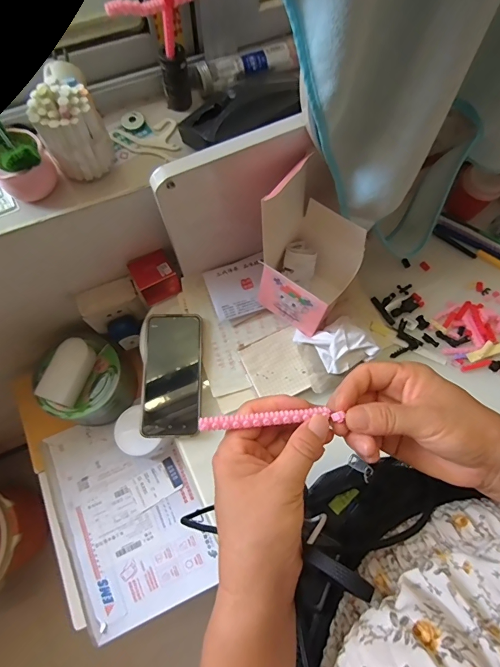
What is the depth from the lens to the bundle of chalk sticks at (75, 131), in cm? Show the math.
Edges: (43, 82), (92, 181)
True span across the line of sight ≈ 11.0 cm
Span in pixels = sqrt((92 - 43)^2 + (181 - 82)^2) = 110 px
Focal length ≈ 380 px
Depth = focal length * true span / span in pixels = 380 * 11.0 / 110 = 38.0 cm
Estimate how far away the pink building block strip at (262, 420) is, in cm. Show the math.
Edges: (197, 423), (344, 414)
True span across the line of sight ≈ 10.0 cm
Span in pixels = sqrt((344 - 197)^2 + (423 - 414)^2) = 147 px
Depth = focal length * true span / span in pixels = 380 * 10.0 / 147 = 25.9 cm
